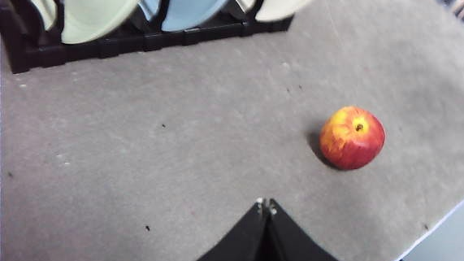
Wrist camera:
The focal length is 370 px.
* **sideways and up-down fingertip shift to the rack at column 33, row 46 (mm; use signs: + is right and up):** [-245, 24]
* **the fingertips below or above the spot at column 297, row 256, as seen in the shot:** above
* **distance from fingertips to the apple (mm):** 306
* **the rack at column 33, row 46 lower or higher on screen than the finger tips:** higher
